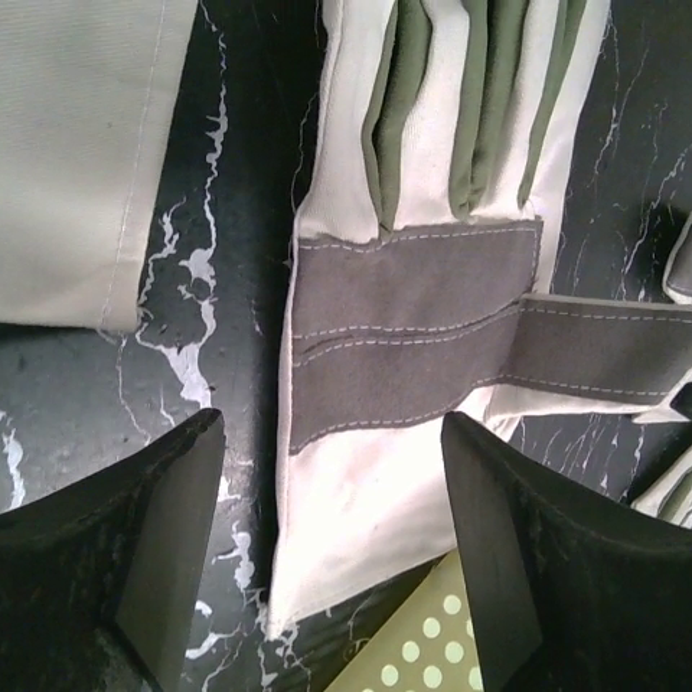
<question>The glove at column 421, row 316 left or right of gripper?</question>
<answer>right</answer>
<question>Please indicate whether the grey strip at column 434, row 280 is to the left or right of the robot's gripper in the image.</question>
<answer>right</answer>
